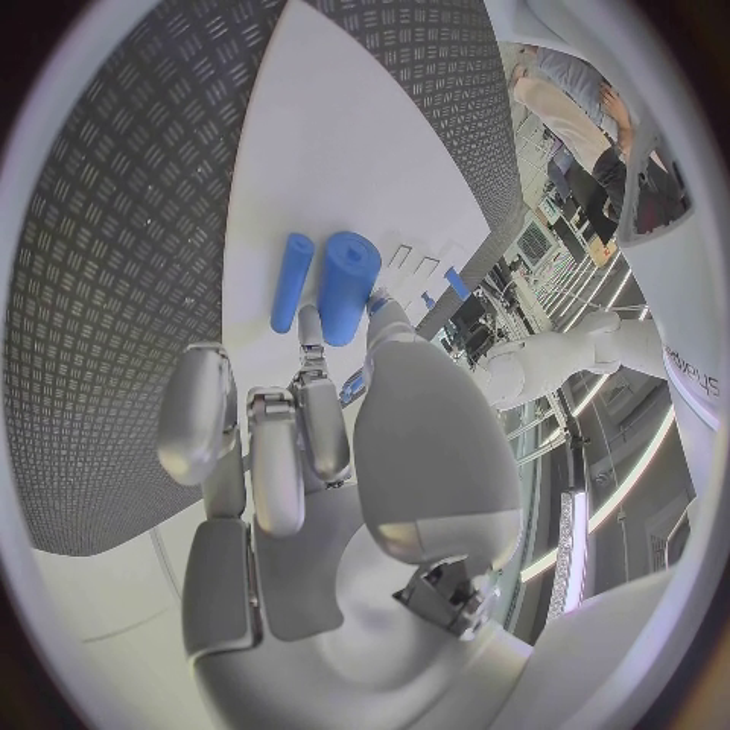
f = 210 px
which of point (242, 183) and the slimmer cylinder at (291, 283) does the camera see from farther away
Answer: the slimmer cylinder at (291, 283)
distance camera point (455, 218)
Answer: about 0.184m
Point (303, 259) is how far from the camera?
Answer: about 0.093m
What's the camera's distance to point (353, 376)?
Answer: about 0.367m
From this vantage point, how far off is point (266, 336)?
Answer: about 0.141m
